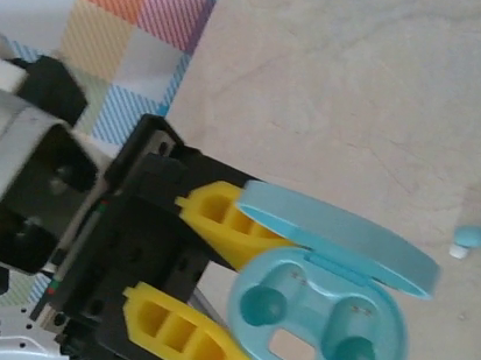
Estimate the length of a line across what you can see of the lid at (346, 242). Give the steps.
True size ≈ 5.5 cm
Edges: (242, 193), (434, 284)
Apparent size = √((434 − 242)² + (284 − 193)²) = 212 px
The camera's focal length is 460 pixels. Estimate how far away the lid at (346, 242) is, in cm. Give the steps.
Depth = focal length × true size ÷ apparent size = 460 × 5.5 ÷ 212 = 11.9 cm
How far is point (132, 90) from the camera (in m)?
0.702
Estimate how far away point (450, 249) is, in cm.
33.6
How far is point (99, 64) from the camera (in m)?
0.660
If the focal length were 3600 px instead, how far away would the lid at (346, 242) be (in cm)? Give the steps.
Depth = focal length × true size ÷ apparent size = 3600 × 5.5 ÷ 212 = 93.4 cm
